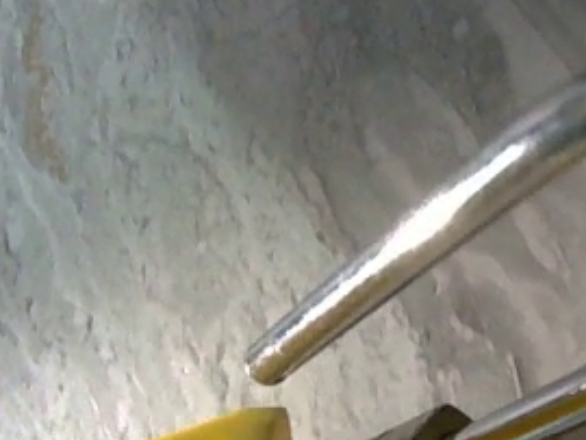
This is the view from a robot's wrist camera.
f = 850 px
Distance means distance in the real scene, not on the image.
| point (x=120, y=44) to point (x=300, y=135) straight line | 4.0 centimeters. |
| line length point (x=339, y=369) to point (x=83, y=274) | 4.9 centimeters. |
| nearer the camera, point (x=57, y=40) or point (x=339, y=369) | Point (x=339, y=369). |
